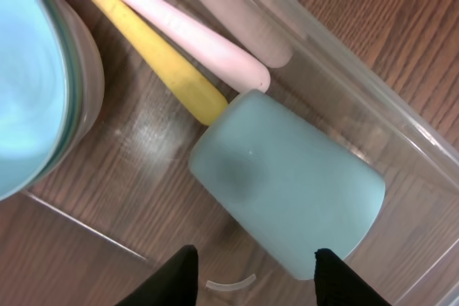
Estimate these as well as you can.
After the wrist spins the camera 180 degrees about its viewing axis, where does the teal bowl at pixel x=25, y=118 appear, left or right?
Right.
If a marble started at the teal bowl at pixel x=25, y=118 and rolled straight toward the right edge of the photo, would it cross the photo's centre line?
Yes.
